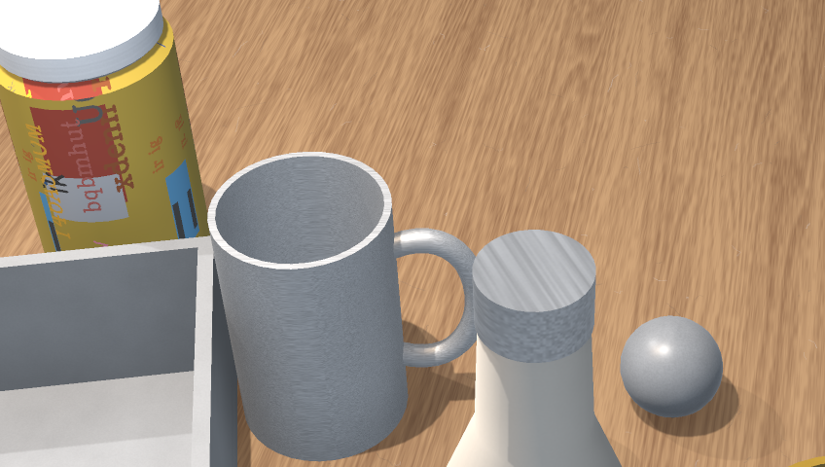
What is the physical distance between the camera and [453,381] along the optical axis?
2.111 feet

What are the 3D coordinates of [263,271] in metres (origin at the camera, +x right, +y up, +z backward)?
(-0.056, -0.014, -0.546)

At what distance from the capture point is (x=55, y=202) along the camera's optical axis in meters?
0.633

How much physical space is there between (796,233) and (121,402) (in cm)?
33.1

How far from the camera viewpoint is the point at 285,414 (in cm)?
59.7

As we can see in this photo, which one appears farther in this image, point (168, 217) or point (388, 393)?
point (168, 217)

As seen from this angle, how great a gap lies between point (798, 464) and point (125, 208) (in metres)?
0.314

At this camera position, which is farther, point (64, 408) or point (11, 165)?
point (11, 165)

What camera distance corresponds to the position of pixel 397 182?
2.476 feet

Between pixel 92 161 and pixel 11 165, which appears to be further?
pixel 11 165

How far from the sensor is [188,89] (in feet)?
2.724

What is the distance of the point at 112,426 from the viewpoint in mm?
630

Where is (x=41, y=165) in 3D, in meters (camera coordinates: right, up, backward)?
(-0.159, 0.029, -0.621)

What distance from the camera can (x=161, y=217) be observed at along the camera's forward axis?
2.118ft

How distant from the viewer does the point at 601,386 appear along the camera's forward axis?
63.6 centimetres

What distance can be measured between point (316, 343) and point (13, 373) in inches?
6.31

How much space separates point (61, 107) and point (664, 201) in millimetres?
305
